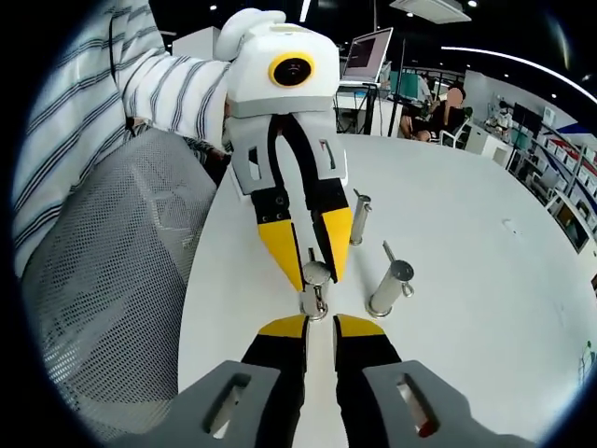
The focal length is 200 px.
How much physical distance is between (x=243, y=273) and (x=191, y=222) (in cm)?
13.8

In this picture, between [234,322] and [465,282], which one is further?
[465,282]

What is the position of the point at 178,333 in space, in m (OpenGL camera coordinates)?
(-0.158, -0.125, -0.172)

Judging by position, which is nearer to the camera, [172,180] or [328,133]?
[328,133]

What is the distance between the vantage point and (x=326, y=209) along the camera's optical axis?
0.127 m

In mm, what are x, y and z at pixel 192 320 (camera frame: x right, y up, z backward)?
(-117, -91, -155)

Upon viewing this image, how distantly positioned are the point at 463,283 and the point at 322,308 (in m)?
0.183

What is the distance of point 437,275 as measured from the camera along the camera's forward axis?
0.199 meters

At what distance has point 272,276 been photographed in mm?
200

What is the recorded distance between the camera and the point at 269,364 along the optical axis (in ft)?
0.206

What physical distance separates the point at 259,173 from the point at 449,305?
22.7cm

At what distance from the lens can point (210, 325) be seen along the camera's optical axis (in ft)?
0.508

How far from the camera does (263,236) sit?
0.116 meters

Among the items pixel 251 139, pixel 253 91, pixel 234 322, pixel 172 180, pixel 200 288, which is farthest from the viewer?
pixel 172 180

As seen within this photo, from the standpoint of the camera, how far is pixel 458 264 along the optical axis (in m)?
0.209

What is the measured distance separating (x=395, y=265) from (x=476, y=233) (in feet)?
0.829

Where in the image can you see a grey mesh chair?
(122, 281)

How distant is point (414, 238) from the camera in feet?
0.800
